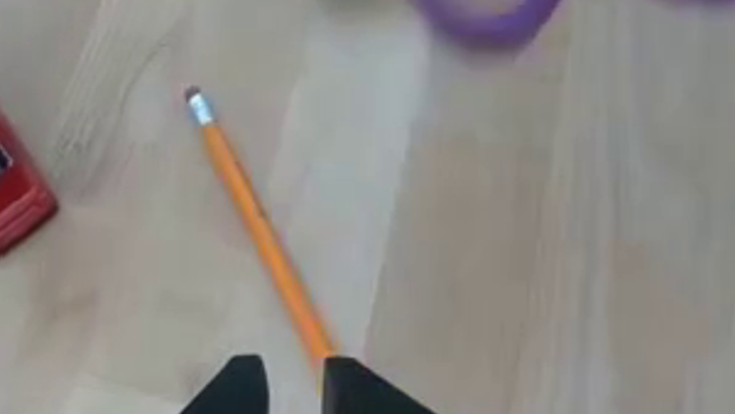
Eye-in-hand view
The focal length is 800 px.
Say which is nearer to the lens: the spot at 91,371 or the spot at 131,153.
the spot at 91,371
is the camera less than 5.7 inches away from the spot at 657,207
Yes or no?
no
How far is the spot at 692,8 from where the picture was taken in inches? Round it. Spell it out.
twelve inches
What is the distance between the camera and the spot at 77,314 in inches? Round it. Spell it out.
ten inches
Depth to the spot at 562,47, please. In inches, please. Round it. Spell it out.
twelve inches
